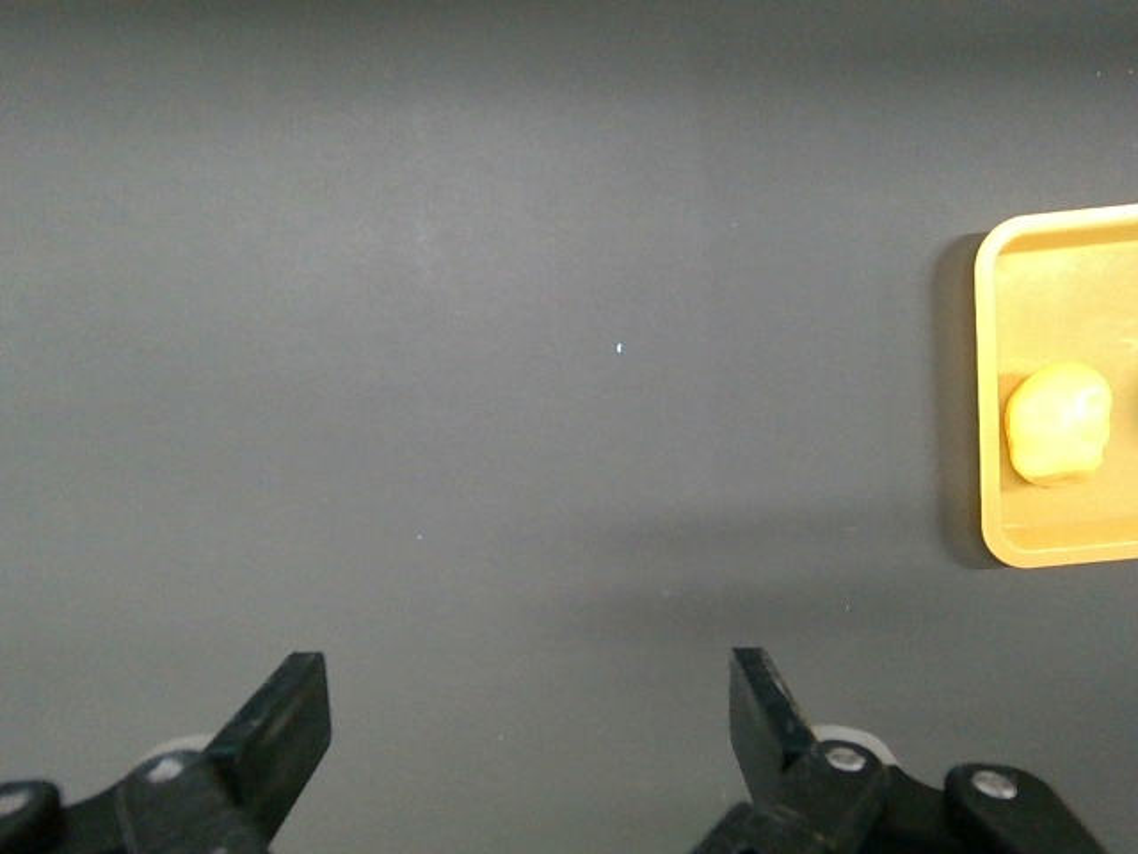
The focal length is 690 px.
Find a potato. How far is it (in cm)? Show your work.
Location: (1058, 422)
Opposite edges: (1058, 363), (1058, 483)
Size in pixels = 483 - 363 = 120 px
Real size ~ 8.7 cm
Depth = focal length * real size / size in pixels = 690 * 8.7 / 120 = 50.0 cm
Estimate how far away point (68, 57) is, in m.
0.51
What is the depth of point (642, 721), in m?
0.57
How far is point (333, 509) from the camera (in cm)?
54.8
